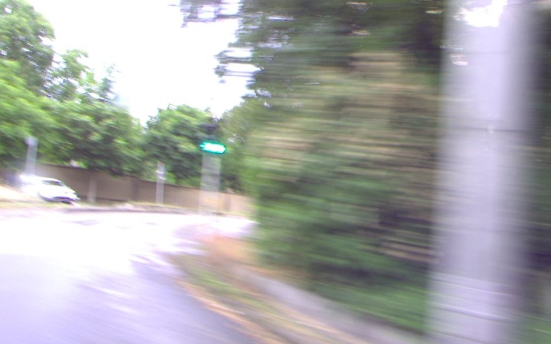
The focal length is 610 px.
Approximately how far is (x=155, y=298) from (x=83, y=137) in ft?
123

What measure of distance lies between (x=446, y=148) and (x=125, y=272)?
240 inches

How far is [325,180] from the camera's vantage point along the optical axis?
21.3ft

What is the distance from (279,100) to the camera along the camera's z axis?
8021mm

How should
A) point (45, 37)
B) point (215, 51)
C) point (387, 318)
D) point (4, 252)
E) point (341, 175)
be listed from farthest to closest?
1. point (45, 37)
2. point (4, 252)
3. point (215, 51)
4. point (341, 175)
5. point (387, 318)

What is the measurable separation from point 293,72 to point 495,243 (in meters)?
3.52

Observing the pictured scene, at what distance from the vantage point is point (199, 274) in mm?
9854

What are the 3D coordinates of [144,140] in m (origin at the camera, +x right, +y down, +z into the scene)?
(-9.61, -2.15, 47.37)

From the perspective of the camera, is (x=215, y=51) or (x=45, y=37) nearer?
(x=215, y=51)

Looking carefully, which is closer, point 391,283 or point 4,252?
point 391,283

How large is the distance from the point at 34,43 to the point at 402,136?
64.1 m

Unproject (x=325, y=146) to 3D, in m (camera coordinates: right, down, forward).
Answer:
(0.54, -0.25, 6.41)

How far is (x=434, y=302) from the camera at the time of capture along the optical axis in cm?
532

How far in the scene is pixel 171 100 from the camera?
160 ft

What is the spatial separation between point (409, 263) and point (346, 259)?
0.93 m

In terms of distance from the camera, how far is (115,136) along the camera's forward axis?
144 ft

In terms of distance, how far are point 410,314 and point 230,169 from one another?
5008cm

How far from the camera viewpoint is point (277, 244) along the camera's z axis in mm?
9273

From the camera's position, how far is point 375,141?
581 centimetres

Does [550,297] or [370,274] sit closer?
[550,297]

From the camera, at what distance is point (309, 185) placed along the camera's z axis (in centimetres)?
675

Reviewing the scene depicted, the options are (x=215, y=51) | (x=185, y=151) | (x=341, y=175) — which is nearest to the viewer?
(x=341, y=175)

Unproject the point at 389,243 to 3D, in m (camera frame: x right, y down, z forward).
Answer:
(1.25, 0.75, 6.51)
